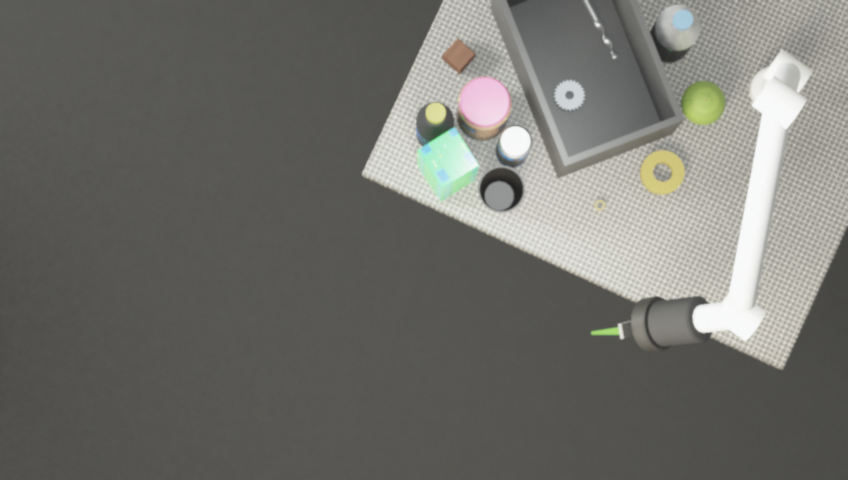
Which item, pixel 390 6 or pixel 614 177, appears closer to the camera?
pixel 614 177

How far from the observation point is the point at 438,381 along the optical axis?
429.5 cm

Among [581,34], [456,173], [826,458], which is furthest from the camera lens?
[826,458]

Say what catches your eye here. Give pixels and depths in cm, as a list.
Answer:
- cup (501, 189): 356.9 cm
- gear (571, 89): 356.7 cm

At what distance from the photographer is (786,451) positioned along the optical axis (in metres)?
4.29

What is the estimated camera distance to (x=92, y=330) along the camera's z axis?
430.1 cm

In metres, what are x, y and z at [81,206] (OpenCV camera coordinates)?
(-0.672, -0.066, 4.322)

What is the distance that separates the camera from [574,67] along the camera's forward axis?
3588 millimetres

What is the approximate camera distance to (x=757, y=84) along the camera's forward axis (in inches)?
139.93

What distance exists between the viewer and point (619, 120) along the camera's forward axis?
3581mm

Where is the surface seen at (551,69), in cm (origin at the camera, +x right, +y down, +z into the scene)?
(20.8, -27.8, 358.8)

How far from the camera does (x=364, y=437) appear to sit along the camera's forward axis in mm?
4285

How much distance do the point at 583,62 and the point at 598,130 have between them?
0.11m

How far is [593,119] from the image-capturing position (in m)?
3.58

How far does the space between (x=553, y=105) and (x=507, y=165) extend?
0.422ft

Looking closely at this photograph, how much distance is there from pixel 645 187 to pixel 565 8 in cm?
32.0

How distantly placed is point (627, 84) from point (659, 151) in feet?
0.40

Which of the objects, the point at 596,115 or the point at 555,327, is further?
the point at 555,327
